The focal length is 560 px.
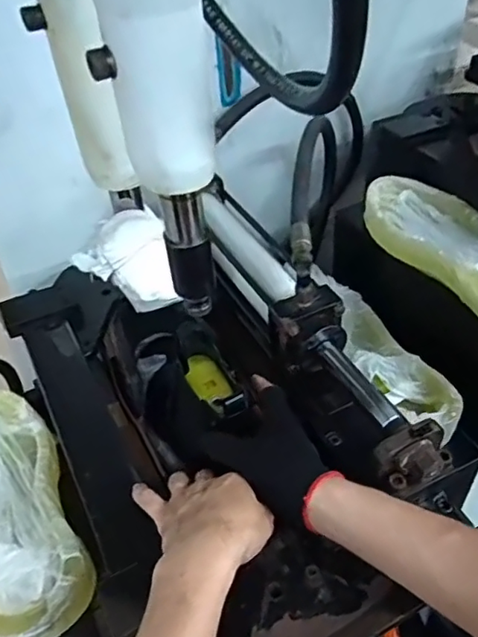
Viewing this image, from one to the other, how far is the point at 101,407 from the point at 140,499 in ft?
0.52

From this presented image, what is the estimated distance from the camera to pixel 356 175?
921 millimetres

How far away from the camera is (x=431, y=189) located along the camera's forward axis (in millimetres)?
739

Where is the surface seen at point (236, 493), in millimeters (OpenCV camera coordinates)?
(-1, 139, 437)

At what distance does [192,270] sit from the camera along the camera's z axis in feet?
1.47

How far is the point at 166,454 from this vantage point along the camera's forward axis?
0.60 metres

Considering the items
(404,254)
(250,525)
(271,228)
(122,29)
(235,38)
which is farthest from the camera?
(271,228)

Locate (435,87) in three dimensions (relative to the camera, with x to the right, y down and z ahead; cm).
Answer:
(34.3, -39.7, 98.7)

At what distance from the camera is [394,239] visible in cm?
69.0

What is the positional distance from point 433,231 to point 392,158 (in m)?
0.14

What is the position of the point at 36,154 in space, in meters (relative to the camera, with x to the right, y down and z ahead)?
(-0.247, -0.199, 0.749)

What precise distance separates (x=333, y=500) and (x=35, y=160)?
574 millimetres

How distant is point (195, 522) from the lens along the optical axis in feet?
1.29

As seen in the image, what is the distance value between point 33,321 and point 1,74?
0.28 metres

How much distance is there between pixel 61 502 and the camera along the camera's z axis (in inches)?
22.42

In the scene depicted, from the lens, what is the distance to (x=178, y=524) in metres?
0.40

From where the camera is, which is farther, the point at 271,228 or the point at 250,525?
the point at 271,228

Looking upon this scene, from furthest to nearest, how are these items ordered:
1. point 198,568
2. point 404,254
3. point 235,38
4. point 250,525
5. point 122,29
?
point 404,254 → point 235,38 → point 250,525 → point 198,568 → point 122,29

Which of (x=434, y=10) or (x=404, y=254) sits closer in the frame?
(x=404, y=254)

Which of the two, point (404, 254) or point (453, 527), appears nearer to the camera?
point (453, 527)

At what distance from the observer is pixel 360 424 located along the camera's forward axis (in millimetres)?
508

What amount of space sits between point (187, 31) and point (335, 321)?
0.32m

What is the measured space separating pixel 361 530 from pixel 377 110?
0.83 metres
